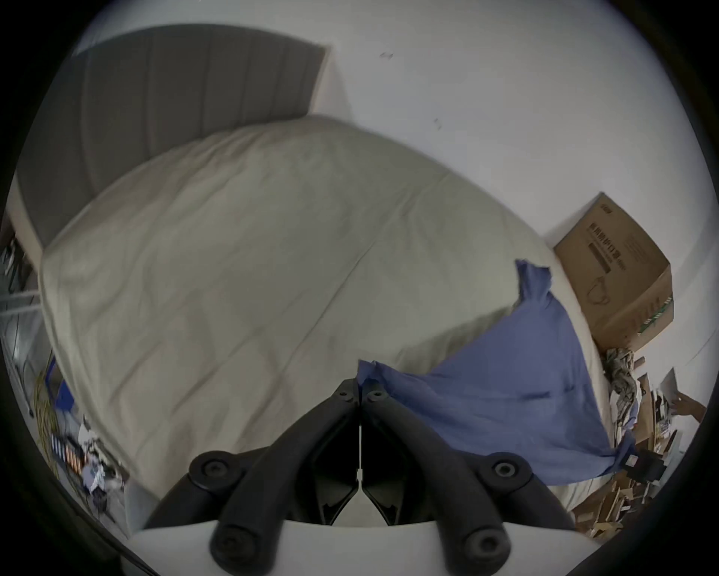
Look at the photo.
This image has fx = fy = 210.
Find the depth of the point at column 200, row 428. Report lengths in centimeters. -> Roughly 10.2 cm.
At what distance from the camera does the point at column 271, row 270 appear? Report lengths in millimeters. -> Roughly 206 mm.
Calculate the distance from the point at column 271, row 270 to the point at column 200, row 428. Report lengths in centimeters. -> Roughly 16.0 cm.
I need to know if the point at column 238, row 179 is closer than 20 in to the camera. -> Yes.
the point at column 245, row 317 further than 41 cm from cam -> No.
